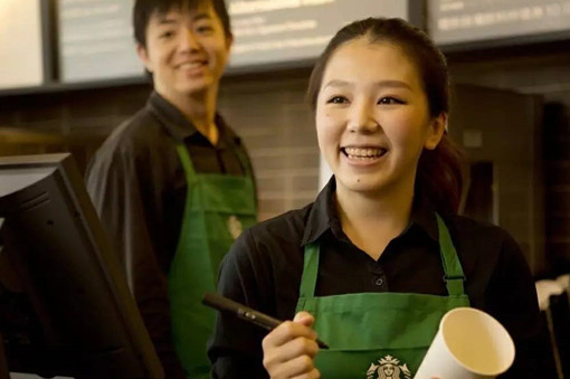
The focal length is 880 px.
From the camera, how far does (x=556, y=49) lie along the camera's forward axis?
242 centimetres

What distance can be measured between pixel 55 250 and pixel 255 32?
1.78 metres

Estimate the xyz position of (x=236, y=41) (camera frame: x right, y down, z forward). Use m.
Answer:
(-0.15, -0.46, 2.74)

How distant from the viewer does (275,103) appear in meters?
3.06

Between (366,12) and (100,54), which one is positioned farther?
(100,54)

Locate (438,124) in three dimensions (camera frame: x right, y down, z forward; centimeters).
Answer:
(23, -10, 132)

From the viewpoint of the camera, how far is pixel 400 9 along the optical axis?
2.45 metres

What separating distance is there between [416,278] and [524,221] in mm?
1358

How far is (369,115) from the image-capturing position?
1.19 m

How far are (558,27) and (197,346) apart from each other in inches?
47.5

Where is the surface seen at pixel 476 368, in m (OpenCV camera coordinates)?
(0.21, 0.20, 0.98)

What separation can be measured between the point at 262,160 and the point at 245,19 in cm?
56

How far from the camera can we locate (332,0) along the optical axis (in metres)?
2.58

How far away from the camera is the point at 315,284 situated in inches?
47.1

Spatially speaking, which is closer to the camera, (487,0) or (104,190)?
(104,190)

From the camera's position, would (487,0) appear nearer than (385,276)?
No

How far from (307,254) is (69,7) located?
2138 millimetres

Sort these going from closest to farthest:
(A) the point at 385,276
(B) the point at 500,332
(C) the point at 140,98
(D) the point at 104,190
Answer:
(B) the point at 500,332 < (A) the point at 385,276 < (D) the point at 104,190 < (C) the point at 140,98

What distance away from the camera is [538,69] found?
2.60 m

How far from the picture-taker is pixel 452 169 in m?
1.40

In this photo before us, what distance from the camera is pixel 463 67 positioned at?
8.78 ft

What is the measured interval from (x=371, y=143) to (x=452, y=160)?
255 millimetres

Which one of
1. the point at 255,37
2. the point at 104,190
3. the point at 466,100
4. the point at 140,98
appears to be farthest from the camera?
the point at 140,98
